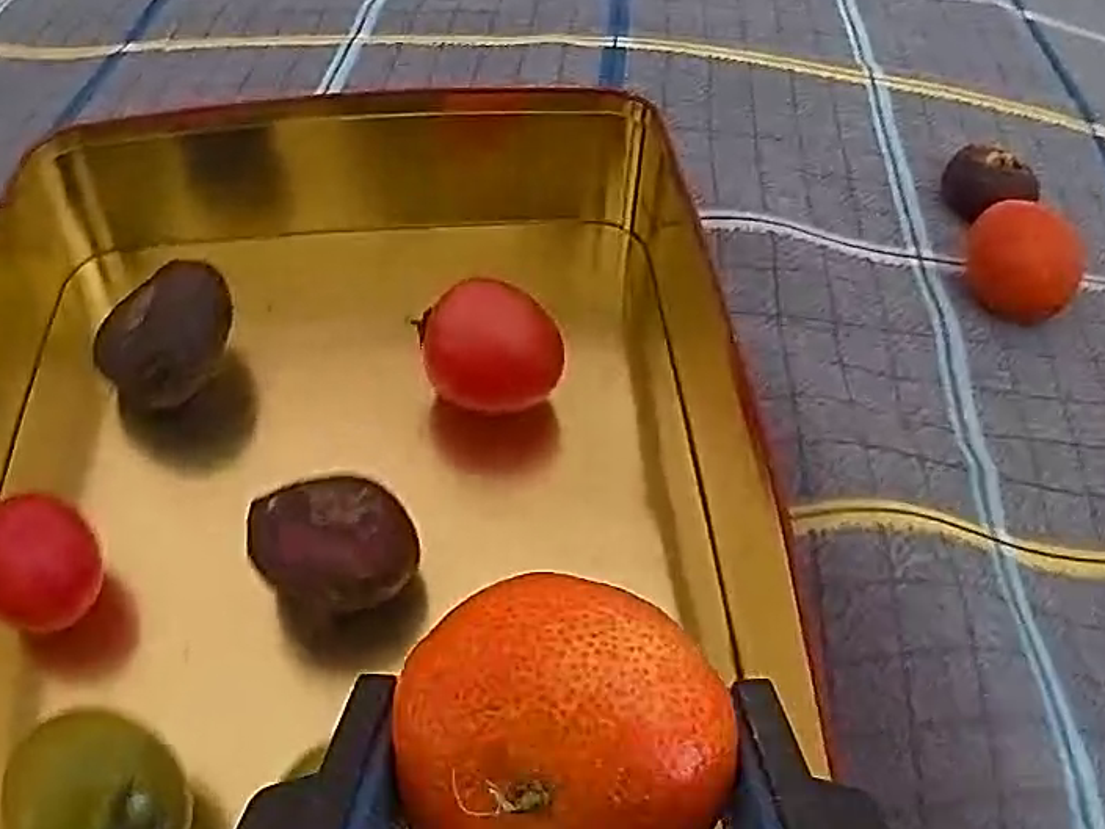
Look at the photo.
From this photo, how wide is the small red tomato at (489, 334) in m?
The small red tomato at (489, 334): about 0.03 m.
